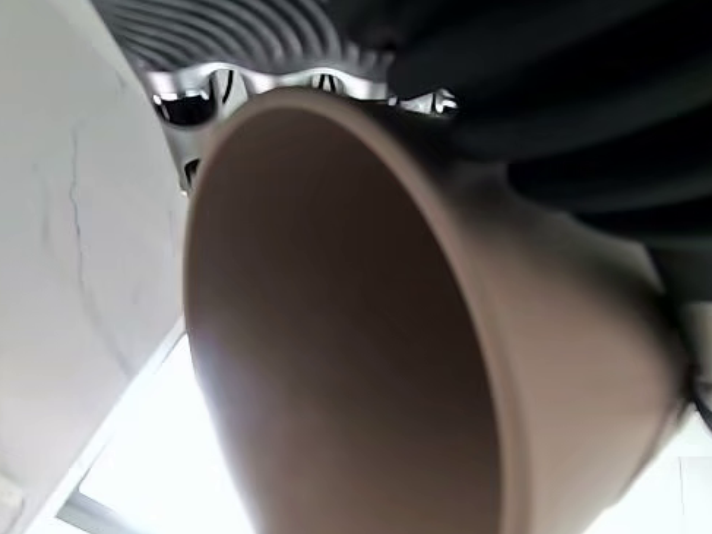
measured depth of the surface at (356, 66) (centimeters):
9.5
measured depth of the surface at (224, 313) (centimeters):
13.3
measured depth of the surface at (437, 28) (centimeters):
5.8
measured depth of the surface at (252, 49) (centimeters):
8.7
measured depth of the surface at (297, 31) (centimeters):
8.9
